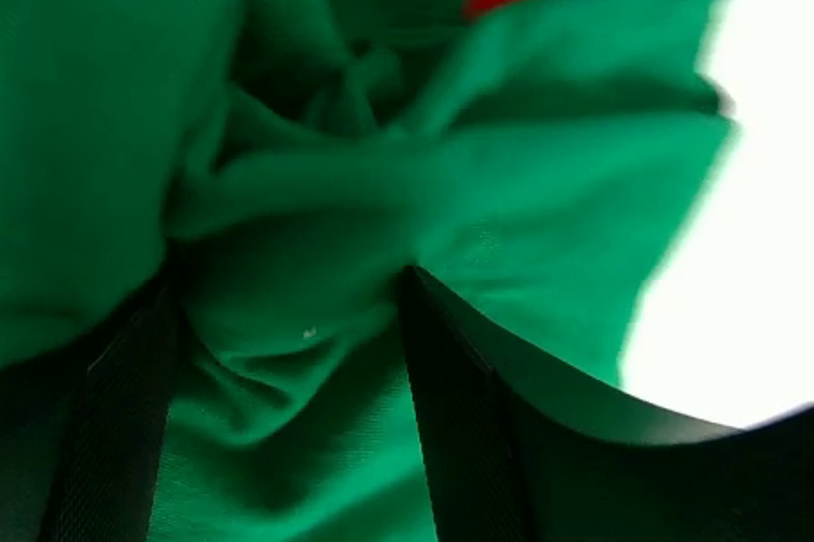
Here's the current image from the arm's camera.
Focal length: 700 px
Query: fingers to the green cloth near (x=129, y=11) how far
No need to be exact.
Result: 7 cm
